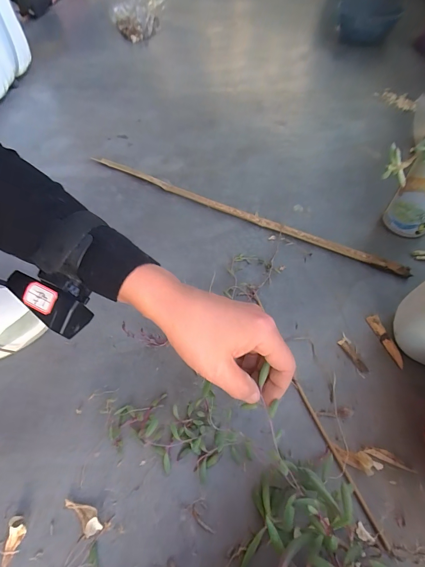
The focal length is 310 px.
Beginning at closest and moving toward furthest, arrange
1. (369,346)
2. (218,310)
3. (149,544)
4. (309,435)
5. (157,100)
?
(218,310)
(149,544)
(309,435)
(369,346)
(157,100)

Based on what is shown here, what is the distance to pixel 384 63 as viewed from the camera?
852 mm

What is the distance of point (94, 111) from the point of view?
0.669 metres

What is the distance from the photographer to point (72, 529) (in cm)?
27.8

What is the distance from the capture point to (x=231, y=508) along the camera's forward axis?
281mm

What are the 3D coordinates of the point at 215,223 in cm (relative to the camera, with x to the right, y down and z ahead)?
(0.5, -9.4, 47.6)

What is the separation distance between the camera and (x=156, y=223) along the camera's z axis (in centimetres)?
48.1

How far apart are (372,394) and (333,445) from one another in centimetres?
7.0

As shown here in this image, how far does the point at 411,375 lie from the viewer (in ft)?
1.097

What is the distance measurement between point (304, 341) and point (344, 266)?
0.438ft

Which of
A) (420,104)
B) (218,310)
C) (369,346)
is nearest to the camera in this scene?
(218,310)

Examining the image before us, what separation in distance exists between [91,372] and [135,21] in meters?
0.926

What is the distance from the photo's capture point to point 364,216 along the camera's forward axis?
18.88 inches

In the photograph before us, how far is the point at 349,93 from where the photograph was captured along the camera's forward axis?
2.289ft

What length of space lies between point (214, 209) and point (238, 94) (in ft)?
1.175

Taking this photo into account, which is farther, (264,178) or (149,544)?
(264,178)

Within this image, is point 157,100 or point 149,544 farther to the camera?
point 157,100

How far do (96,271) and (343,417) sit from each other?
0.929ft

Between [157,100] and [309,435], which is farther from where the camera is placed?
[157,100]

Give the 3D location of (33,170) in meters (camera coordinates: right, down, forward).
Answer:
(-0.151, -0.095, 0.256)

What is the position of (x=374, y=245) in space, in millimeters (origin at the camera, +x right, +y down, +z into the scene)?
(244, -57, 461)

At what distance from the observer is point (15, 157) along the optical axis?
0.829ft

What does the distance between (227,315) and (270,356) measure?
47mm
